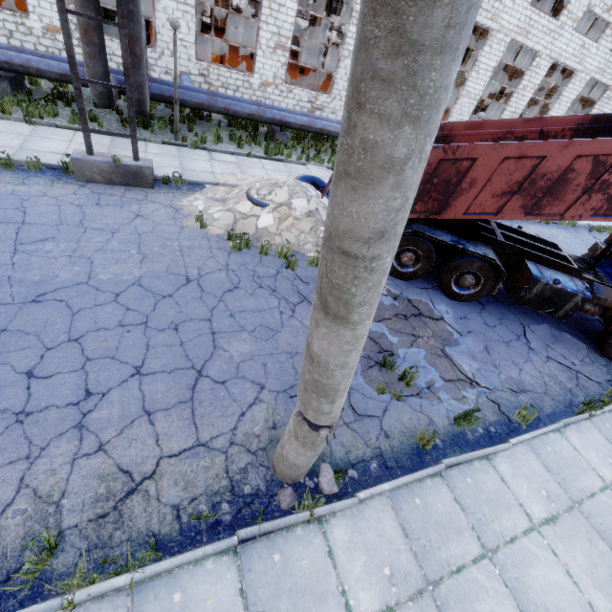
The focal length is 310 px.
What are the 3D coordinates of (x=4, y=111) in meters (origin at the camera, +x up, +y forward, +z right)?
(5.70, 8.97, -8.84)

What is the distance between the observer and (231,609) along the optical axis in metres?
2.95

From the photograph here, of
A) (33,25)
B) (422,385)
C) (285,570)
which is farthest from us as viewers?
(33,25)

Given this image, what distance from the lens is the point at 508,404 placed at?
5.82m

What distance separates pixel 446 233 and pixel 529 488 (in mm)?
5310

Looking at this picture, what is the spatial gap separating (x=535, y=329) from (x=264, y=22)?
681 inches

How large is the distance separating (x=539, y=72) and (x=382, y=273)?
2904 cm

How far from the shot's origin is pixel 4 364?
4.05 metres

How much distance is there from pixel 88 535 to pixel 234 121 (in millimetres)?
15634

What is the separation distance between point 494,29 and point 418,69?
25.2 metres

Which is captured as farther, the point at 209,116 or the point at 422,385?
the point at 209,116

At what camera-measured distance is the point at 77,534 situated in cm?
306

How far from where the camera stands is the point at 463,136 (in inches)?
323

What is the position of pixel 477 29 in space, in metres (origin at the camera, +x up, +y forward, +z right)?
(30.48, 33.69, 18.90)

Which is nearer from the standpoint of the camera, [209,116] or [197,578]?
[197,578]

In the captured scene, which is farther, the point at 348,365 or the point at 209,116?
the point at 209,116

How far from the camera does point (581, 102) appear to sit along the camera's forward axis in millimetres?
25688

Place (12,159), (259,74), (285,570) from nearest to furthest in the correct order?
(285,570) < (12,159) < (259,74)

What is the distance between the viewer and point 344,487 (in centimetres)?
402

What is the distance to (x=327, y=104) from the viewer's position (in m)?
17.8

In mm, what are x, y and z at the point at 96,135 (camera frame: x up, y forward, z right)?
(5539, 9930, -6811)

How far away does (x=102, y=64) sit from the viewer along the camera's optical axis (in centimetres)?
854

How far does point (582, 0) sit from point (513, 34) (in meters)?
4.51
